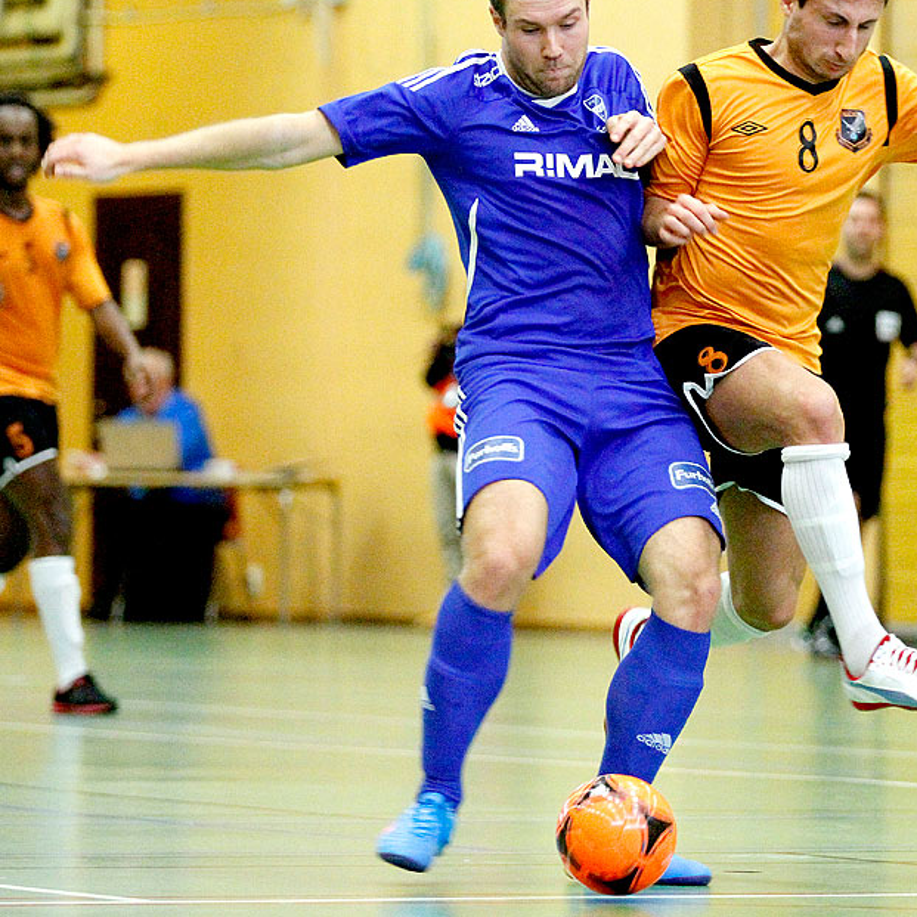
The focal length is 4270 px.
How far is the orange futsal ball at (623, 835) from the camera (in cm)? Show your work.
Endpoints: (616, 774), (616, 896)
Real size: about 23.9 cm
Apparent size = 896 - 774 = 122 px
Distance from the camera = focal length * real size / apparent size = 4270 * 23.9 / 122 = 836.5 cm
